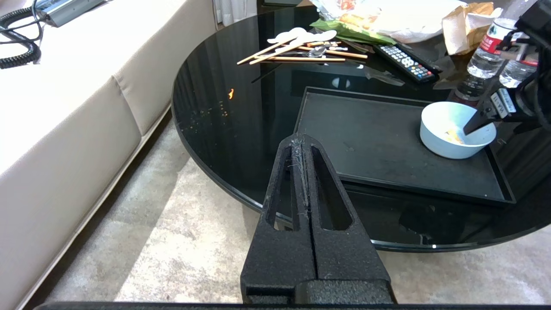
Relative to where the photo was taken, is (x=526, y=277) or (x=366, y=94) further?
(x=526, y=277)

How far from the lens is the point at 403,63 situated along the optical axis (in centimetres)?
72.0

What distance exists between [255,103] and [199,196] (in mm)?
493

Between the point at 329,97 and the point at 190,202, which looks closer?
the point at 329,97

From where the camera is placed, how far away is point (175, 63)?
3.780 feet

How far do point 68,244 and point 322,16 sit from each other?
1.012 metres

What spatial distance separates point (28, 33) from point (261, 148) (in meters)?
0.986

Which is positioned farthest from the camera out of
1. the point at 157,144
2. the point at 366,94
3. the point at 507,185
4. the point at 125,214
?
the point at 157,144

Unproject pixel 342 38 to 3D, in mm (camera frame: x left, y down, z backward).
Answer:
(-200, -357, -841)

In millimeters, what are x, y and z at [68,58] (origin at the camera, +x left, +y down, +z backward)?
(625, -302, -852)

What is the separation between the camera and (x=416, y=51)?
0.795 m

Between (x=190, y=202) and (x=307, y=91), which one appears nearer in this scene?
(x=307, y=91)

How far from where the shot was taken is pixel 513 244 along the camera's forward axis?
2.795 feet

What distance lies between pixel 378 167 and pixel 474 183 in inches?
6.02

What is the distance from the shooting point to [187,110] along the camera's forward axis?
2.005 feet

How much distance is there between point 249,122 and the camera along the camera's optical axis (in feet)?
1.922

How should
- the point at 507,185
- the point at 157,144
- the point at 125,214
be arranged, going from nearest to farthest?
the point at 507,185, the point at 125,214, the point at 157,144

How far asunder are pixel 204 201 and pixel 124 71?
18.88 inches

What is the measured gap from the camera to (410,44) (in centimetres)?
82.0

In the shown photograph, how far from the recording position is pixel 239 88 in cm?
67.4

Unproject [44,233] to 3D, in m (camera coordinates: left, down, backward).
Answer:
(0.546, 0.178, -0.669)

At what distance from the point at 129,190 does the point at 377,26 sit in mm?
972

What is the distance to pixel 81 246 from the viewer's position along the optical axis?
0.880 meters
